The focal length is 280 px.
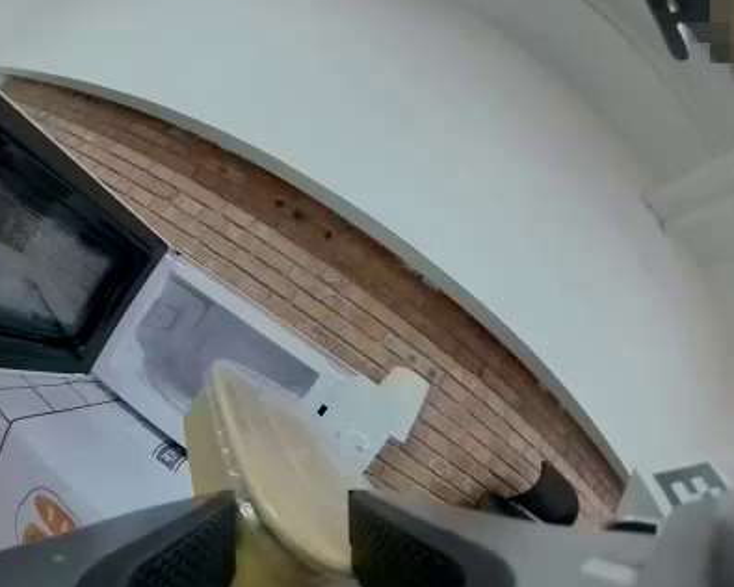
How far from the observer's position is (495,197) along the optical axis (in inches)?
36.75

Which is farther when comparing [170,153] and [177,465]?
[170,153]

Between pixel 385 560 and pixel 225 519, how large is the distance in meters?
0.05

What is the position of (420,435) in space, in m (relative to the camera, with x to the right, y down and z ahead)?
(0.193, 0.446, 0.851)

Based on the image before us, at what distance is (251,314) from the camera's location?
37.0cm

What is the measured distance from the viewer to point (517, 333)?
87.4cm

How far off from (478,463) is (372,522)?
41.43 inches

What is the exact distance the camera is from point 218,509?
0.06 meters

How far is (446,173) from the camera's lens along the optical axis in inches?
35.82

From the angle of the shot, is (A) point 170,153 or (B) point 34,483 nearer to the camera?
(B) point 34,483

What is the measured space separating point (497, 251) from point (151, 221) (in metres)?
1.12

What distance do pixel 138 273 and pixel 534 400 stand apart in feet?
4.16

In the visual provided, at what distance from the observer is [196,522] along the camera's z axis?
0.05m

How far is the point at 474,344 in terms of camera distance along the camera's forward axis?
0.98 m

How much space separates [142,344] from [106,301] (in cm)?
16.5

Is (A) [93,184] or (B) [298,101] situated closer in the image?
(A) [93,184]

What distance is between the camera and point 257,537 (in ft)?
0.23

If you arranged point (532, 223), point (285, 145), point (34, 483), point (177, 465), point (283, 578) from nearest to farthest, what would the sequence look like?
point (283, 578) < point (34, 483) < point (177, 465) < point (285, 145) < point (532, 223)

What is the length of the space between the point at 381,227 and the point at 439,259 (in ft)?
0.61

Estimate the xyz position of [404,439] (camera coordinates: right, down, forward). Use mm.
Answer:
(113, 374, 687)

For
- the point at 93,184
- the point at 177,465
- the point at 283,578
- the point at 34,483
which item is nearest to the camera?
the point at 283,578

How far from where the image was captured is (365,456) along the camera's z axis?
1.093 feet

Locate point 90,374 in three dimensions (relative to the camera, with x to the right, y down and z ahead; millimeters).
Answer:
(-420, 107, 283)
